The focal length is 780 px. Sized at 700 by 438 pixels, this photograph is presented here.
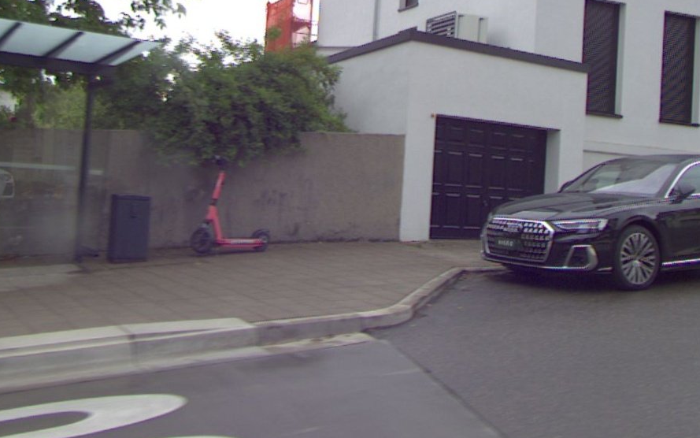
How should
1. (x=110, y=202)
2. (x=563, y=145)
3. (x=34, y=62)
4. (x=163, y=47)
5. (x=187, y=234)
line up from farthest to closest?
1. (x=563, y=145)
2. (x=163, y=47)
3. (x=187, y=234)
4. (x=110, y=202)
5. (x=34, y=62)

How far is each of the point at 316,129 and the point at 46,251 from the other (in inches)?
169

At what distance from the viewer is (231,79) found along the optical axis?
1037 centimetres

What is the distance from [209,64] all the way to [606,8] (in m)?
9.72

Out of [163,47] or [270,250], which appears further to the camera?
[163,47]

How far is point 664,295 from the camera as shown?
838cm

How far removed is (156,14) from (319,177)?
11.3 feet

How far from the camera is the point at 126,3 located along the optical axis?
11641 mm

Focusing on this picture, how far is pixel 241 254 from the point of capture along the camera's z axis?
380 inches

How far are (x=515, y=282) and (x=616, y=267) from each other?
1.11 metres

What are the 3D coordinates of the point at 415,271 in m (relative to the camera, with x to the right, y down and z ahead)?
(0.72, 0.55, 8.95)

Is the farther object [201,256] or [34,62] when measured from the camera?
[201,256]

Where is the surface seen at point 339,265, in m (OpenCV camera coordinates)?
(-0.14, 0.50, 9.16)

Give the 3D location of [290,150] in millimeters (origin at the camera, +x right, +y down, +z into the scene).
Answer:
(-889, -969, 11447)

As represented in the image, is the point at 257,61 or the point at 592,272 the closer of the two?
the point at 592,272

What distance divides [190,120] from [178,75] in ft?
3.06

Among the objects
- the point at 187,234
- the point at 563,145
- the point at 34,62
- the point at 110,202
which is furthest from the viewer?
the point at 563,145

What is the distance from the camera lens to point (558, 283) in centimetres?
902

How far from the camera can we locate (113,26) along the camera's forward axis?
35.0ft

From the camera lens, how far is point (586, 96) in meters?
16.7

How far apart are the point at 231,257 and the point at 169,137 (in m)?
1.83

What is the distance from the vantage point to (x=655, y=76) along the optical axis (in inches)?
678

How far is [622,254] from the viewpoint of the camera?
903 cm
